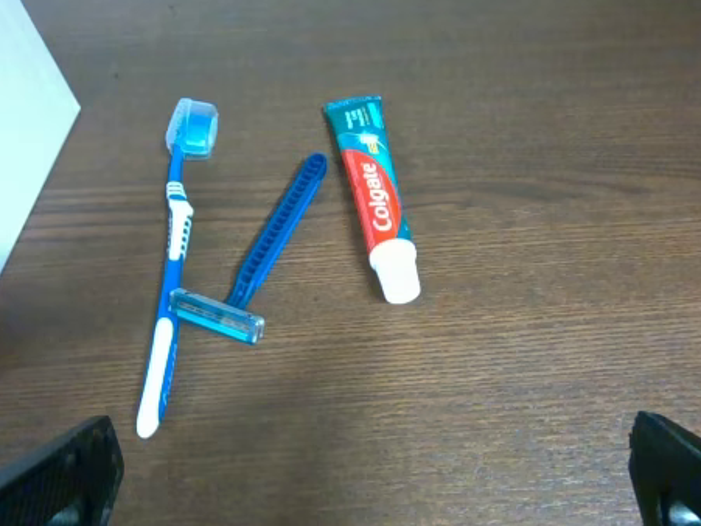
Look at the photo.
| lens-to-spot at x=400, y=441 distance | 20.0 centimetres |
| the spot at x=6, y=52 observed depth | 24.9 centimetres |
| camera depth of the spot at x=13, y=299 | 24.2 centimetres |
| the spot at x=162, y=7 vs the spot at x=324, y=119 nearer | the spot at x=324, y=119 |
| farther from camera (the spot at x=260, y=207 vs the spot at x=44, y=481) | the spot at x=260, y=207 |
